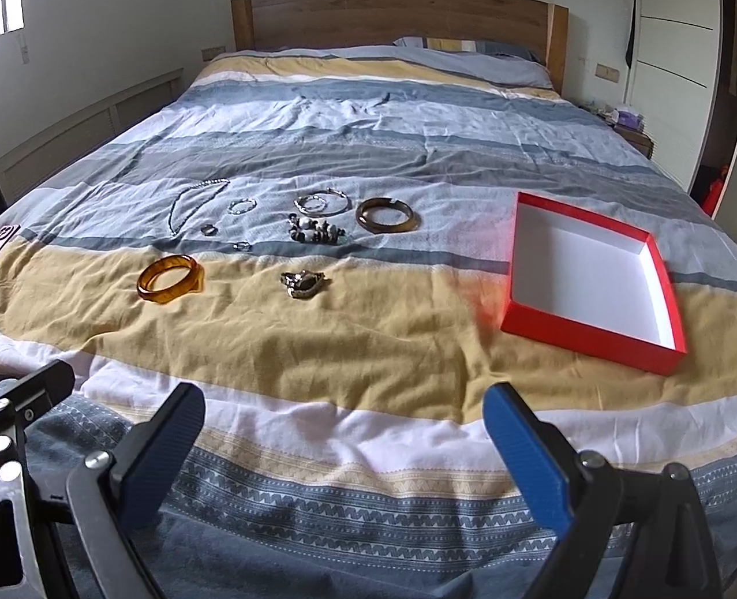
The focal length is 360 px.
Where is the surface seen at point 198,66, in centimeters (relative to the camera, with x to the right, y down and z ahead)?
(-105.1, -147.0, 169.3)

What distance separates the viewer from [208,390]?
0.833 feet

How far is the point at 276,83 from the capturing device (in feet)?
3.817

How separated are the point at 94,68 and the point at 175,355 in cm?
178.5

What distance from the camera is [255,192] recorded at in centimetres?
48.9

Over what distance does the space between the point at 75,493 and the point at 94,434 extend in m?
0.200

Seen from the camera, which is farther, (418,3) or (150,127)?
(418,3)

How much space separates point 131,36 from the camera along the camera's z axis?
1175 millimetres

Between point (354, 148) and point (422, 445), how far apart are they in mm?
546

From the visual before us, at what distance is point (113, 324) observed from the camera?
0.300 metres

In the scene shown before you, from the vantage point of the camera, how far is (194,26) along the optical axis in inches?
58.49

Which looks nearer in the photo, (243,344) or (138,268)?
(243,344)

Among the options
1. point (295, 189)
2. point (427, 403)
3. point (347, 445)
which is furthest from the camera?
point (295, 189)

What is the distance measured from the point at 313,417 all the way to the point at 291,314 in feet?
0.329

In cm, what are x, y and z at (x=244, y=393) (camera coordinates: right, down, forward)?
(-9.3, 7.2, 25.2)

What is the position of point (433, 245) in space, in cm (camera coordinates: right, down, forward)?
(7.5, -6.1, 39.8)

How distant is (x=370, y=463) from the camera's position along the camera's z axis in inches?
8.74

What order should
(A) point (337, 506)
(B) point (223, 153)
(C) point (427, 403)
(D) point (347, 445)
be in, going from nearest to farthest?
1. (A) point (337, 506)
2. (D) point (347, 445)
3. (C) point (427, 403)
4. (B) point (223, 153)

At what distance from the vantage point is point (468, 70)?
1.315 meters

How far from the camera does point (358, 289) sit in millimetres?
337

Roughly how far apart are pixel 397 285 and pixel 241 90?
1.210m

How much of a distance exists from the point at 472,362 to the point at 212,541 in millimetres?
235

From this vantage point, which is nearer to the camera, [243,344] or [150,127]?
[243,344]
